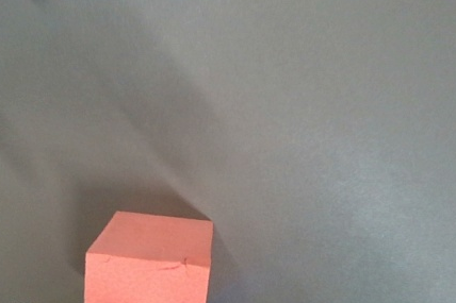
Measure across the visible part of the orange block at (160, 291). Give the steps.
True size ≈ 5.8 cm
Edge pixels: (85, 284), (206, 296)
Apparent size = √((206 - 85)² + (296 - 284)²) = 122 px
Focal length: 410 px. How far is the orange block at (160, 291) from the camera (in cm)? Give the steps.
Depth = focal length · true size / apparent size = 410 · 5.8 / 122 = 19.5 cm
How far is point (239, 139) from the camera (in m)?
0.24
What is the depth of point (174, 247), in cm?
21.0
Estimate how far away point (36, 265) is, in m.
0.27
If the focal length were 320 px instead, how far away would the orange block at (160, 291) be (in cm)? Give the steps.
Depth = focal length · true size / apparent size = 320 · 5.8 / 122 = 15.2 cm
